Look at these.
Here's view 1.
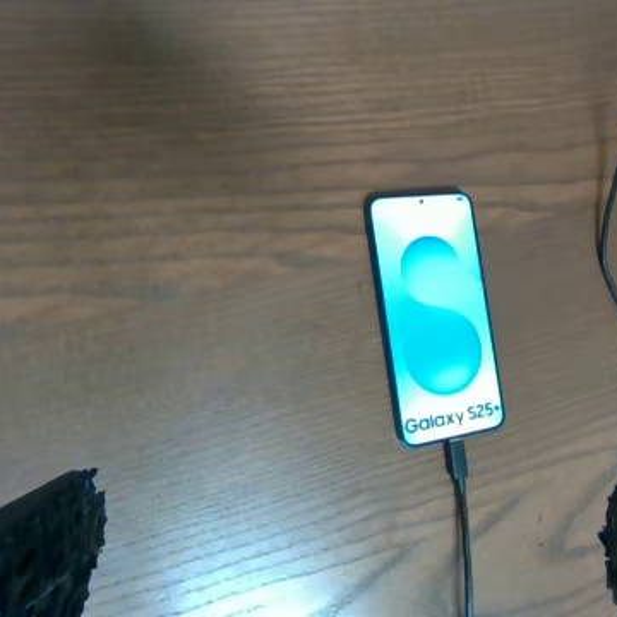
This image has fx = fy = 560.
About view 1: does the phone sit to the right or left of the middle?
right
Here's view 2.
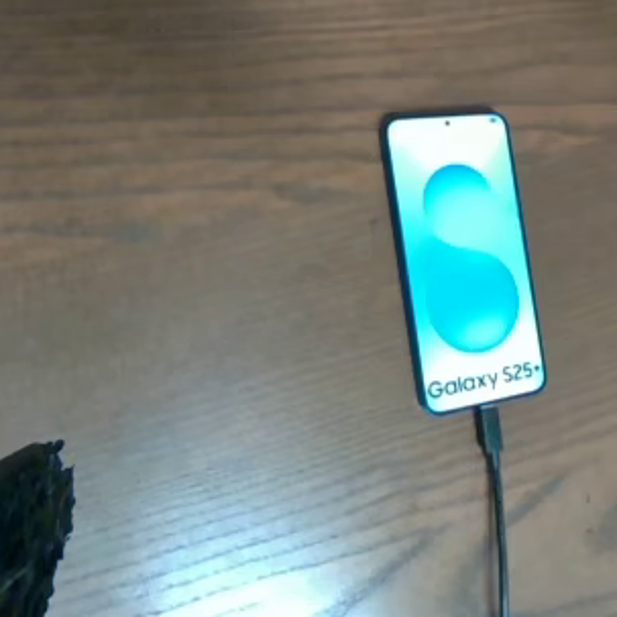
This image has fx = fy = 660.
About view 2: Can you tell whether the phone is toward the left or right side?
right
